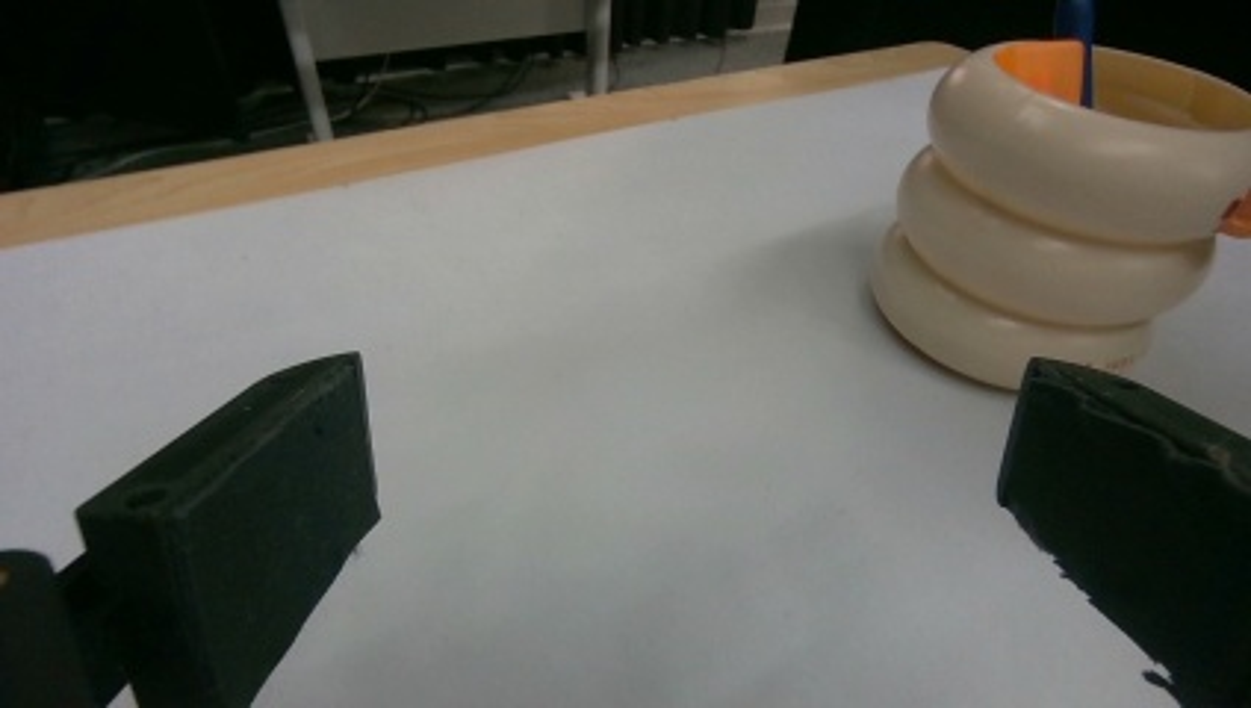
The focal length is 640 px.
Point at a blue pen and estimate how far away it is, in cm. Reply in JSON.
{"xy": [1069, 30], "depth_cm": 22.3}
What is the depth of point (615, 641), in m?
0.162
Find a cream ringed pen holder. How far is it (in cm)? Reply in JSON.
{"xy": [1066, 199], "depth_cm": 18.8}
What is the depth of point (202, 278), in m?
0.256
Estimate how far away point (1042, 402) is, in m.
0.077
